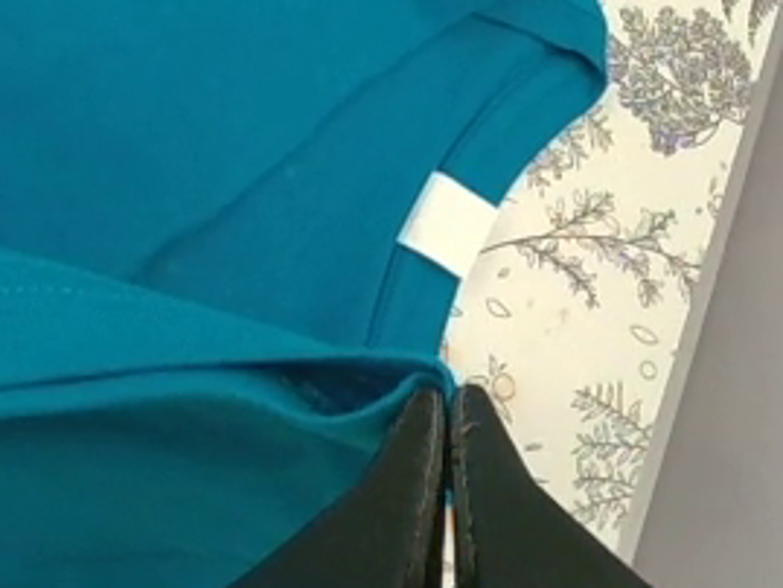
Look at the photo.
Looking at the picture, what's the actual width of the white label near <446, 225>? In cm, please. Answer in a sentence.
The white label near <446, 225> is approximately 2.3 centimeters in width.

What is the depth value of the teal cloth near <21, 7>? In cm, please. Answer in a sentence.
Looking through the camera, the teal cloth near <21, 7> is about 28.2 centimeters away.

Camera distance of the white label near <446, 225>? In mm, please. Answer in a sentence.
In this image, the depth of the white label near <446, 225> is roughly 332 millimeters.

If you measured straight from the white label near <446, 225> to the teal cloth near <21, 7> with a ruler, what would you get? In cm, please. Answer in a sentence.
Measured point to point, the white label near <446, 225> and the teal cloth near <21, 7> are 12.7 centimeters apart.

